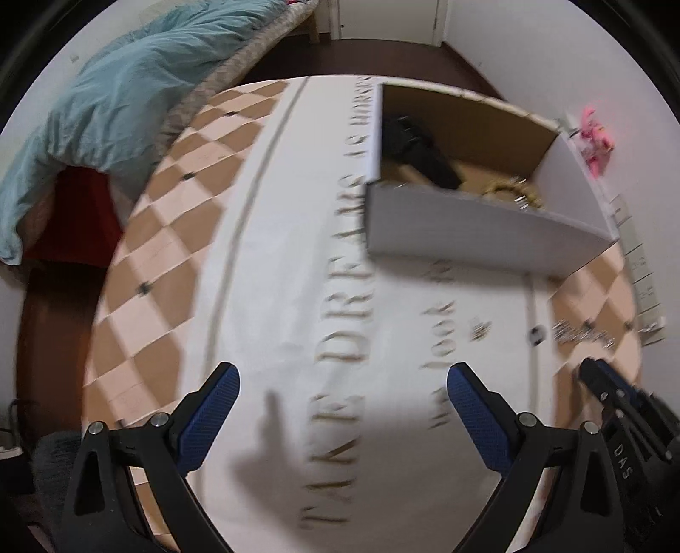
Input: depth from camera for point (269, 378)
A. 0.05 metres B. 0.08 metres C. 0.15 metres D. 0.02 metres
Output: C
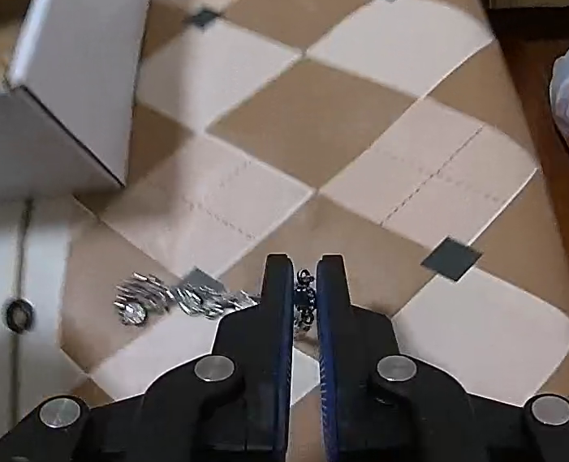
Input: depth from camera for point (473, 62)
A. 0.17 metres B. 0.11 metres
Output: A
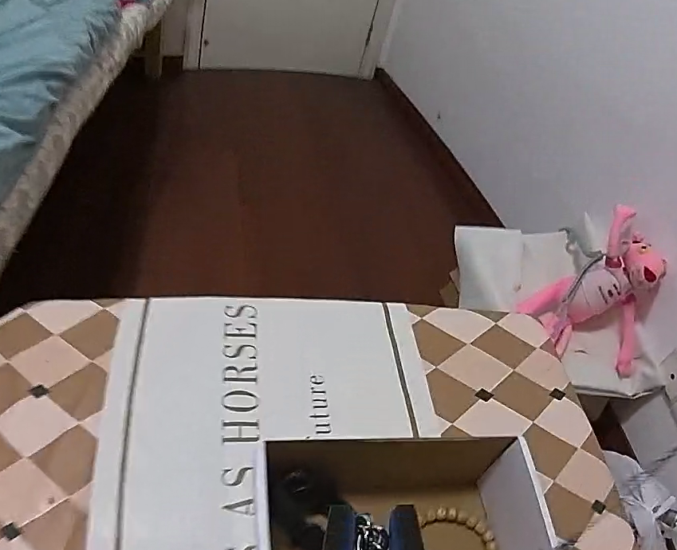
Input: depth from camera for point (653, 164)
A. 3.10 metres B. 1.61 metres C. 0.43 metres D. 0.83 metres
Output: D
